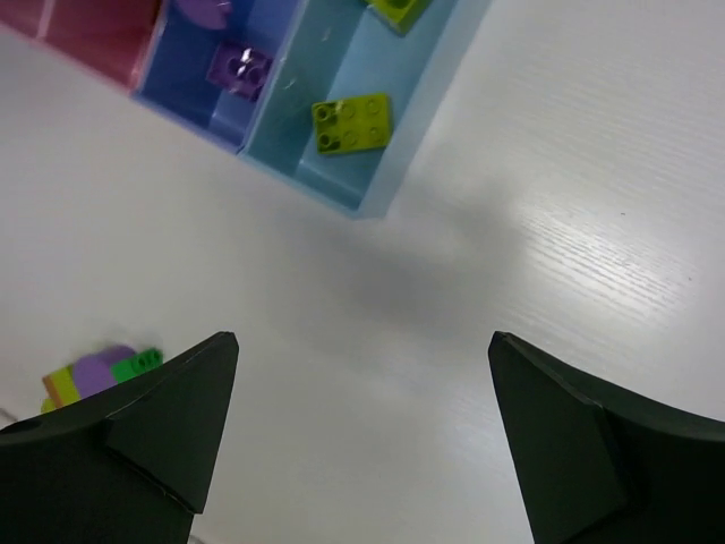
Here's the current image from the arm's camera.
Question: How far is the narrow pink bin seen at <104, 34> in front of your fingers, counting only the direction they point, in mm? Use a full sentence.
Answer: In the pointing direction, the distance still to close between the jaws and the narrow pink bin seen at <104, 34> is 230 mm.

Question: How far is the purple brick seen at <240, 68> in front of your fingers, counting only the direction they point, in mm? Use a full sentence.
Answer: In the pointing direction, the distance still to close between the jaws and the purple brick seen at <240, 68> is 209 mm.

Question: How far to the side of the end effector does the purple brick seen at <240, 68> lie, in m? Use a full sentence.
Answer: Seen from the wrist camera, the purple brick seen at <240, 68> is offset from the fingertips by 0.079 m to the left.

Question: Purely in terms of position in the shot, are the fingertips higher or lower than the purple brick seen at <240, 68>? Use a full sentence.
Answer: The fingertips are lower in the shot.

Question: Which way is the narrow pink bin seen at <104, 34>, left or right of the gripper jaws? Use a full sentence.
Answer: To grasp the narrow pink bin seen at <104, 34>, the jaws have to slide left.

